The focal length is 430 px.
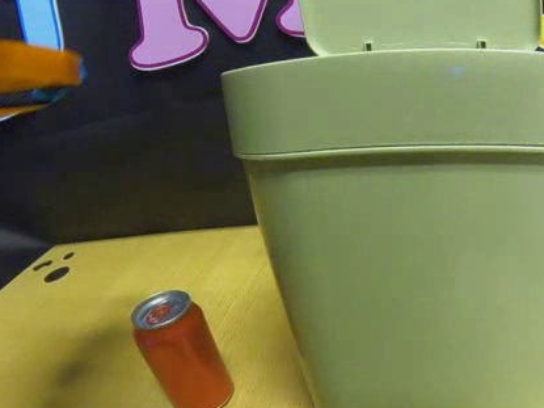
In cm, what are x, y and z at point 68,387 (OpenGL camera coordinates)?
(-24.3, -21.4, -40.0)

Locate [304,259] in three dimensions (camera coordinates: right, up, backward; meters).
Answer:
(0.015, -0.028, -0.191)

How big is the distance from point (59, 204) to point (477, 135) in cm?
78.8

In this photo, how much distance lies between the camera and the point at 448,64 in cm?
13.6

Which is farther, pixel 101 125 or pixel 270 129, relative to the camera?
pixel 101 125

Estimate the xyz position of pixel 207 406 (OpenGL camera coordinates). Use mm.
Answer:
(-61, -187, -318)

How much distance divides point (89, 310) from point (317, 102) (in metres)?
0.547

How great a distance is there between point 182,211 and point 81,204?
0.213m

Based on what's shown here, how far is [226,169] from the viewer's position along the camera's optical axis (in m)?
0.639

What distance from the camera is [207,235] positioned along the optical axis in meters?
0.725

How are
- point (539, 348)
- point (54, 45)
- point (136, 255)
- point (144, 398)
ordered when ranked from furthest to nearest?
1. point (136, 255)
2. point (54, 45)
3. point (144, 398)
4. point (539, 348)

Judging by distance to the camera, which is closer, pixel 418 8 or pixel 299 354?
pixel 299 354

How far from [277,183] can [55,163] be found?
64.1 cm

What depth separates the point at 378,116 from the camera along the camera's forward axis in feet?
0.497

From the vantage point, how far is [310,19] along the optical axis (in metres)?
0.314

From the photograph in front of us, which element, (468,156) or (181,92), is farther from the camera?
(181,92)

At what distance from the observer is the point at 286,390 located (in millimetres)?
333

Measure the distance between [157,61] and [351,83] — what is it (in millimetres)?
465

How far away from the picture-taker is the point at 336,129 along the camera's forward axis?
15.9 cm

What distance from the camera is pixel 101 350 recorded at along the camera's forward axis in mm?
460

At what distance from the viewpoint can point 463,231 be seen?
15.9 cm

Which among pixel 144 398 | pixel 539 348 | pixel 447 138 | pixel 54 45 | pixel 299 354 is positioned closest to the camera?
pixel 447 138

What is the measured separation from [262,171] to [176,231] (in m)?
0.611
